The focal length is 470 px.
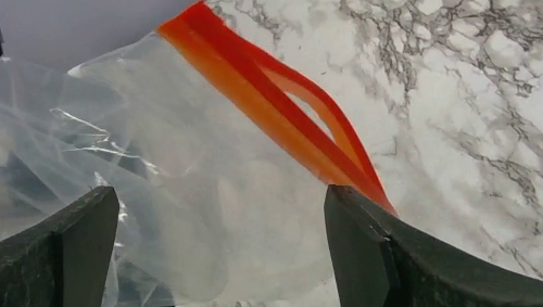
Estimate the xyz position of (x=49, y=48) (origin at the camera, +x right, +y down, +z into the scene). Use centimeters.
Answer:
(-33.6, -15.9, 68.5)

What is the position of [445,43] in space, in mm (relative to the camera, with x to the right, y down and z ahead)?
(150, -95, 411)

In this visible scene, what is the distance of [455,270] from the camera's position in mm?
81

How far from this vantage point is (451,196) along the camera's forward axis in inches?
13.81

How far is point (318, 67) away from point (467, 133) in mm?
173

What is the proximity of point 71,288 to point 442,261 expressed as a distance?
78 millimetres

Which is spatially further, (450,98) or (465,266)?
(450,98)

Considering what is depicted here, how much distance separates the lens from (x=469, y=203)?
342 millimetres

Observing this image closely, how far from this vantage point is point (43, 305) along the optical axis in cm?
9.1

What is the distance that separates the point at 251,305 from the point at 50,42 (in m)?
0.512

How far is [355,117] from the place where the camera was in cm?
43.1

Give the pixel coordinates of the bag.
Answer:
[181, 143]

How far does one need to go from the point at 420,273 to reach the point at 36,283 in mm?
69

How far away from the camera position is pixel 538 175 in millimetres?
325

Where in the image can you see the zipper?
(274, 116)

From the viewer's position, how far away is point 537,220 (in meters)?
0.313

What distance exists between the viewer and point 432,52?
0.414m

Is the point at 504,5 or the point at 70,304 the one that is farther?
the point at 504,5

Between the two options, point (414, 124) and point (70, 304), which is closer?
point (70, 304)
